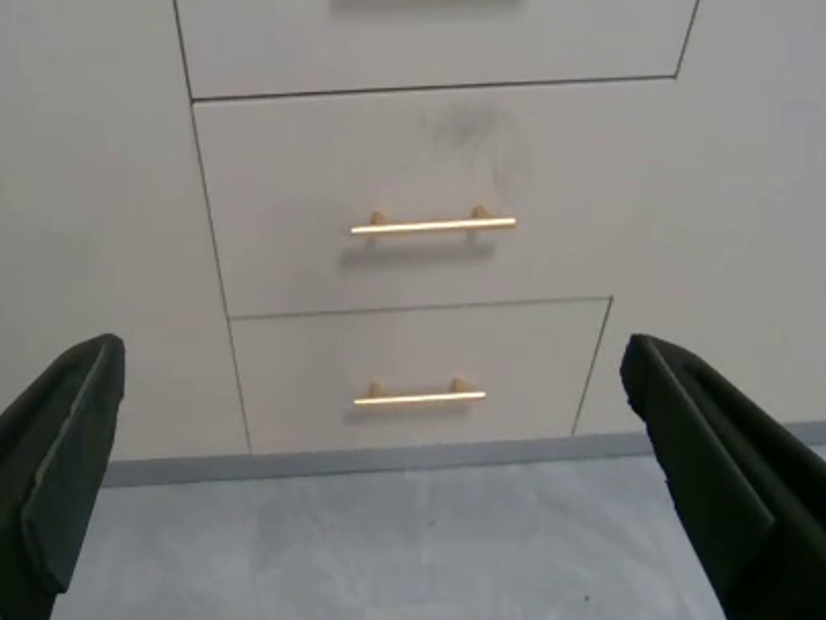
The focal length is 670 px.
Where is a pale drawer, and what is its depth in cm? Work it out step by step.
Pixel: (546, 154)
Opposite edges: (212, 210), (679, 185)
Size in the image = √((679 - 212)² + (210 - 185)²) = 468 px
True size ≈ 44.0 cm
Depth = focal length · true size / size in the image = 670 · 44.0 / 468 = 63.0 cm
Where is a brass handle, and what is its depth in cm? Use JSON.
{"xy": [465, 391], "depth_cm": 79.7}
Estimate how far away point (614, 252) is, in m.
0.675
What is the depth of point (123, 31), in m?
0.500
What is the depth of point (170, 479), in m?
0.865
